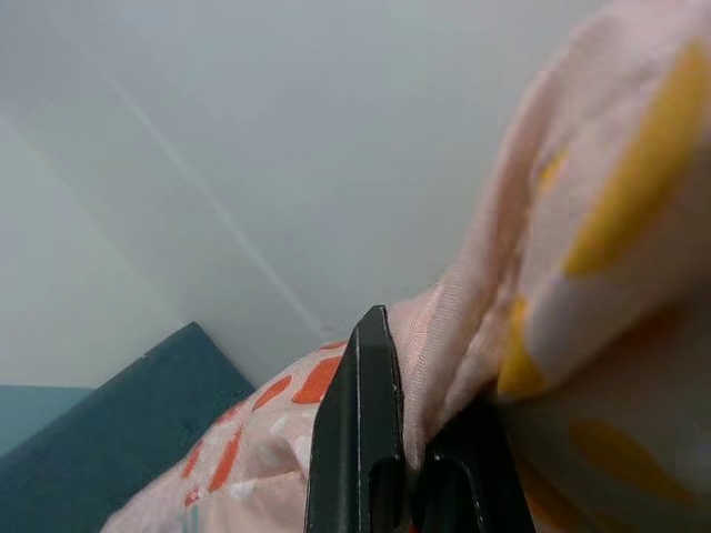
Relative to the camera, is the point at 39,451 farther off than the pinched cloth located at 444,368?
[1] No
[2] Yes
[2]
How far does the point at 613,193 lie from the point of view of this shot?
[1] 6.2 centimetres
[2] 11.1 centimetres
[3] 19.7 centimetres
[1]
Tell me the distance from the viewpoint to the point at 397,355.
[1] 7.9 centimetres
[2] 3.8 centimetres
[1]
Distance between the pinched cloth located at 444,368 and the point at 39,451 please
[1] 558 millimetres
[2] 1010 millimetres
[2]
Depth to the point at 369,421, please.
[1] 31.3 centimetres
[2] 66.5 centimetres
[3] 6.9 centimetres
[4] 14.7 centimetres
[3]
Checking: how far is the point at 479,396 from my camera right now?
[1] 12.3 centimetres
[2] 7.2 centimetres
[2]
